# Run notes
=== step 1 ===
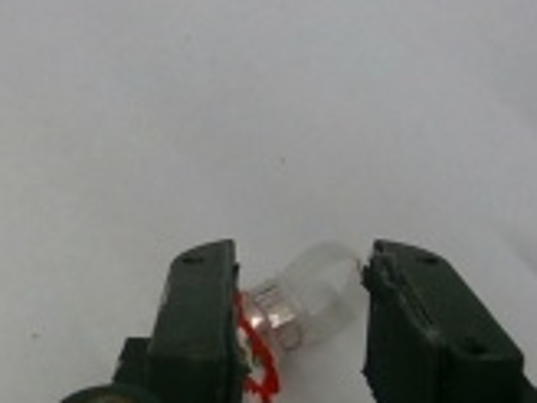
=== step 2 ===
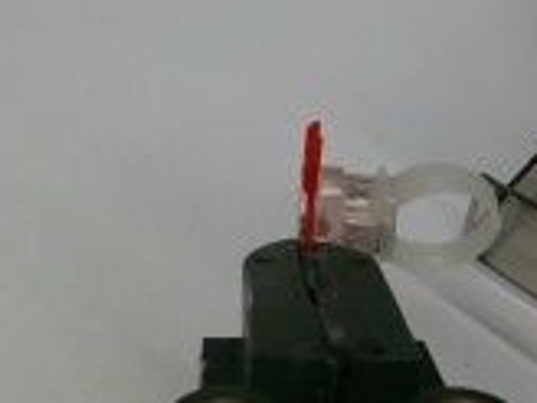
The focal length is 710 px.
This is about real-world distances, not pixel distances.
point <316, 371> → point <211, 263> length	111 mm
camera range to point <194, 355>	168 mm
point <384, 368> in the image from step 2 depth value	73 mm
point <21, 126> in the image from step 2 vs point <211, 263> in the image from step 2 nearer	point <211, 263> in the image from step 2
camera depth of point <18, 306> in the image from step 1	146 mm
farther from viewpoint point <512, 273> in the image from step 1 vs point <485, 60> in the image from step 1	point <485, 60> in the image from step 1
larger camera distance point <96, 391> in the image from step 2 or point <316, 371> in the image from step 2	point <96, 391> in the image from step 2
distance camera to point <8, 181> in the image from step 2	204 mm
